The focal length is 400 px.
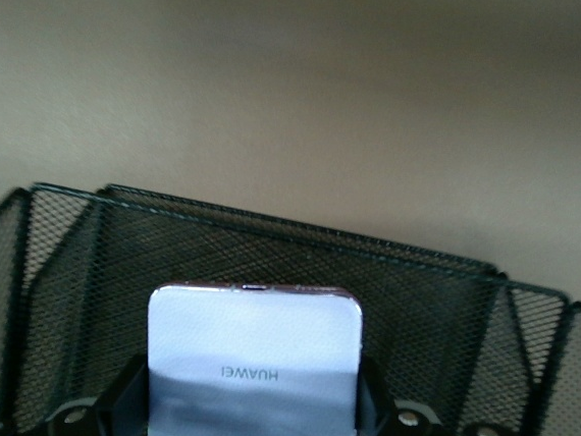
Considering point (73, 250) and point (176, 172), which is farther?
point (176, 172)

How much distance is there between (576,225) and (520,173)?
1.88 inches

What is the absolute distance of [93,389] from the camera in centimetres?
23.7

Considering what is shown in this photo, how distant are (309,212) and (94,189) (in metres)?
0.13

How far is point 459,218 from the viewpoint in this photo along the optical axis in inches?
9.37

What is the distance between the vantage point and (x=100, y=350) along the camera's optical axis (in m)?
0.23

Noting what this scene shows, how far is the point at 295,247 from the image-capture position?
0.769ft

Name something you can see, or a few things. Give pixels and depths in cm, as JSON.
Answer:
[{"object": "phone", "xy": [253, 375], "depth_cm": 13.4}]

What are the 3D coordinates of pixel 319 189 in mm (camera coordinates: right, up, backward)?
(17, 16, -235)

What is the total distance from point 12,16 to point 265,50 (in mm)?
146

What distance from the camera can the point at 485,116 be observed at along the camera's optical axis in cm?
23.4

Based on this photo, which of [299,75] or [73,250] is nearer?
[73,250]

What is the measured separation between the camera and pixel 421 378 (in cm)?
24.4

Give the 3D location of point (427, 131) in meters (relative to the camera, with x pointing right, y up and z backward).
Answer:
(0.080, 0.051, -0.234)

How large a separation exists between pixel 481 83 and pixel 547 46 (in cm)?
4.3

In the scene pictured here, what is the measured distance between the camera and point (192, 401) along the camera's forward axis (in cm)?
13.4

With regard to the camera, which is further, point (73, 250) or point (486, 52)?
point (486, 52)

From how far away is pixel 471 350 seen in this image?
0.797ft
